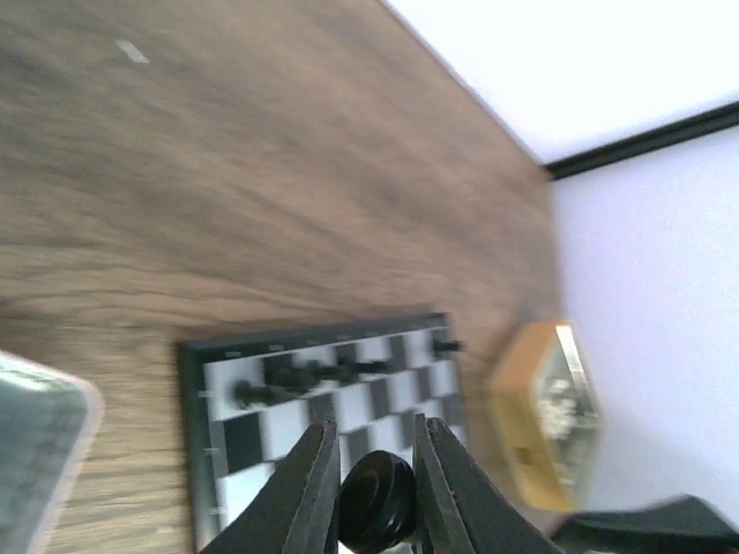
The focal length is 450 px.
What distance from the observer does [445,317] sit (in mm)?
456

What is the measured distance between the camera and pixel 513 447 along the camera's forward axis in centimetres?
53.2

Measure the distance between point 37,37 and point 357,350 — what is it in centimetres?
26.9

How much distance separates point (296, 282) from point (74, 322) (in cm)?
14.8

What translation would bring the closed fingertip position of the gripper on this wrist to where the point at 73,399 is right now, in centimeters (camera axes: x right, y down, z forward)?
(-13.3, 1.8, 10.2)

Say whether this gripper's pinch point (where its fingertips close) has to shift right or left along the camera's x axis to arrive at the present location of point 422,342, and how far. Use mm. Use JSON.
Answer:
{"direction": "right", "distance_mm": 43}

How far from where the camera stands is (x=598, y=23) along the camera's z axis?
0.571 meters

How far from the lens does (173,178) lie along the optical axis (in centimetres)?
27.7

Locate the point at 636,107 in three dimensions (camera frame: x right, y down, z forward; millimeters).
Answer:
(427, -282, 728)

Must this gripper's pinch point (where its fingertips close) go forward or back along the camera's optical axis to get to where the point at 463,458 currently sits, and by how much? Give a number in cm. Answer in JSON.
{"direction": "back", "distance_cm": 2.0}

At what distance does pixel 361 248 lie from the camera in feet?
1.317

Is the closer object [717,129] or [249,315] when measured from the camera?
[249,315]

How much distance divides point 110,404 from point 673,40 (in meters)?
0.753

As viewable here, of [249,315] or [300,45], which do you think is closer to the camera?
[249,315]

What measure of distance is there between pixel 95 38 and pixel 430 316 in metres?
0.329

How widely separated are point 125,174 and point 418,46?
42.3cm

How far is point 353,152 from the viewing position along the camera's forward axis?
41.7cm

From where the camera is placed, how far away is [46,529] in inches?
7.91

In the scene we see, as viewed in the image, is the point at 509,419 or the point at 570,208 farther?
the point at 570,208

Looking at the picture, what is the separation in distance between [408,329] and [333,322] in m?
0.079

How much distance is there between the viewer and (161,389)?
0.819 feet

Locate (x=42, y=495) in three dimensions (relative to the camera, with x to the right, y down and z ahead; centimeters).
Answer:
(-13.3, 8.6, 17.9)

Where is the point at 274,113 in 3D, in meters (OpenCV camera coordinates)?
(-0.078, -0.130, 0.350)

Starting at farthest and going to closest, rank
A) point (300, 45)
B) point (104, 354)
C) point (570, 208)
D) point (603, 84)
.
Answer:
1. point (570, 208)
2. point (603, 84)
3. point (300, 45)
4. point (104, 354)

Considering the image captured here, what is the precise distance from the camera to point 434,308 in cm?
47.4

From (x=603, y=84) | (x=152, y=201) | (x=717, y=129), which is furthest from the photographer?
(x=717, y=129)

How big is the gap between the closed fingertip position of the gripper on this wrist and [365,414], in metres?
0.258
